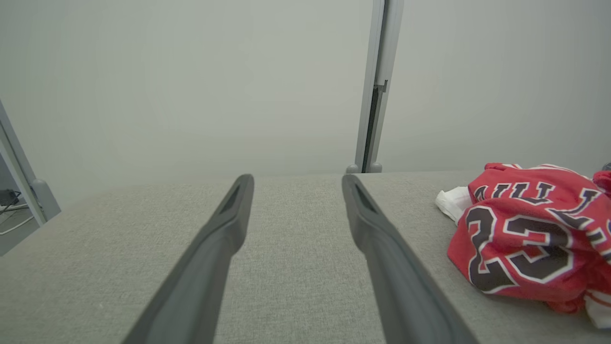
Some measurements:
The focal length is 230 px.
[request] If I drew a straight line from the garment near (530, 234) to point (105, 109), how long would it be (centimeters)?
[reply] 87 cm.
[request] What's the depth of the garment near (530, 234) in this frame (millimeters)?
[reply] 178 mm.
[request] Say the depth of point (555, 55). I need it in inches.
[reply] 26 in.
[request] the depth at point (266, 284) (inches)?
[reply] 9 in.
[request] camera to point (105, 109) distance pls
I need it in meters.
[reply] 0.61 m.
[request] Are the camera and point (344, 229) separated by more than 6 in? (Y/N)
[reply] Y.
